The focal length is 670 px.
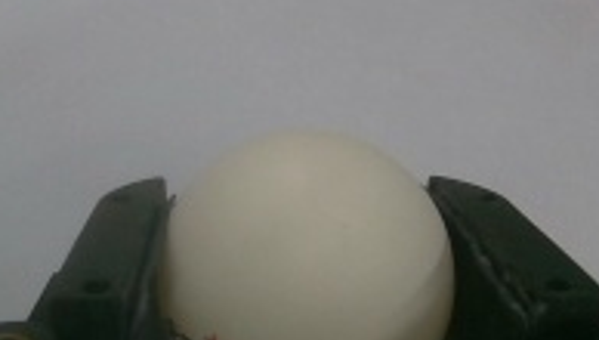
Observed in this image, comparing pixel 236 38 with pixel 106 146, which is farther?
pixel 236 38

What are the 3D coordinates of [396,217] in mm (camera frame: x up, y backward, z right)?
(-5, -74, 10)

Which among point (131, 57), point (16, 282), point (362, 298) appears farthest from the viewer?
point (131, 57)

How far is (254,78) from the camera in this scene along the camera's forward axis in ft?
0.81

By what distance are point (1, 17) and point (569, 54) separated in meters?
0.23

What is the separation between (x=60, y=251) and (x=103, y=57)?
0.251 feet

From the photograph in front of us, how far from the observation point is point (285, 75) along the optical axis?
251 mm

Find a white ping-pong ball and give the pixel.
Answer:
(304,276)

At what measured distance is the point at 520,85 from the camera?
283 millimetres

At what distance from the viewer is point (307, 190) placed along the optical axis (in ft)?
0.24

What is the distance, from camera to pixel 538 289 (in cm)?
6.4

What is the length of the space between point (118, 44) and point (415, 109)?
0.369 feet

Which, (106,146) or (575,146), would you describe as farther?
(575,146)

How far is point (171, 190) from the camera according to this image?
0.693 ft

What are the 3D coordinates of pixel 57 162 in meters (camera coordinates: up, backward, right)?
(0.002, -0.205, -0.076)

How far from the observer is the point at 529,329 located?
6.3 cm

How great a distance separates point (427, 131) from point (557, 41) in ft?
0.30

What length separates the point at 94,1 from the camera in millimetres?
245
